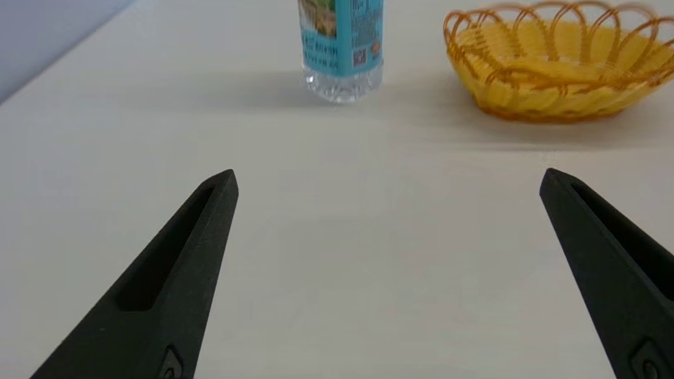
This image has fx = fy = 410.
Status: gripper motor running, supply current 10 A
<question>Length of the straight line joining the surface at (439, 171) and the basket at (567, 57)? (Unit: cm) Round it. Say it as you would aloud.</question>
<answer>Eighteen centimetres.</answer>
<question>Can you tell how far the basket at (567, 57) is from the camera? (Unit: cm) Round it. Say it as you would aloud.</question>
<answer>Thirty-three centimetres.</answer>
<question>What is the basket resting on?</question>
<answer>A pale tabletop.</answer>
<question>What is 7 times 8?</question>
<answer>7 times 8 is 56.</answer>
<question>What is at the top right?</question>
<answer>It is a yellow woven basket with a looped rim.</answer>
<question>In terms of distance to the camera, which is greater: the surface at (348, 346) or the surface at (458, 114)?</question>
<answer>The surface at (458, 114).</answer>
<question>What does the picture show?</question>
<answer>A gripper's two dark jaws are open over a pale tabletop, with a labelled clear bottle and a yellow woven basket beyond them.</answer>
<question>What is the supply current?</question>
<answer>The supply current is 10 A.</answer>
